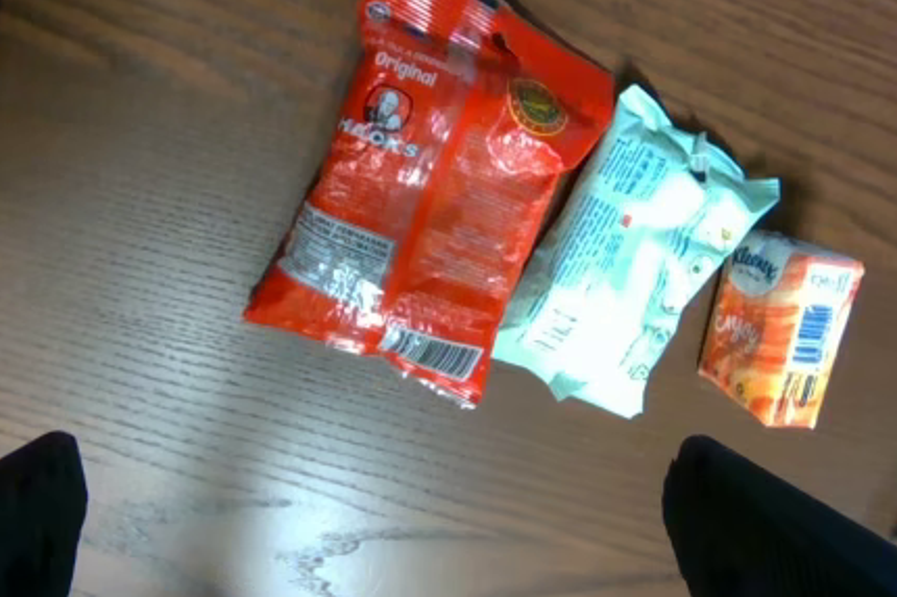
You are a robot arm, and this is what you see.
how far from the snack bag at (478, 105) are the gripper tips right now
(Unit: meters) approx. 0.187 m
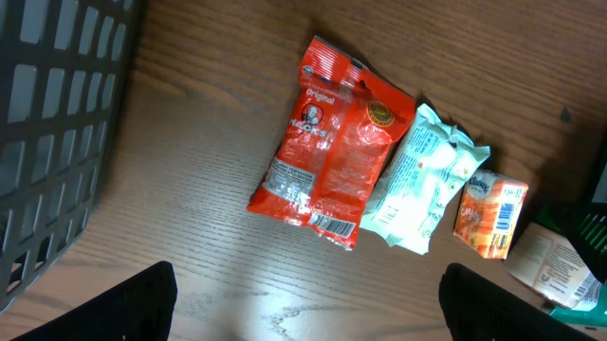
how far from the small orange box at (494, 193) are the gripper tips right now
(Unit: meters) approx. 0.245 m
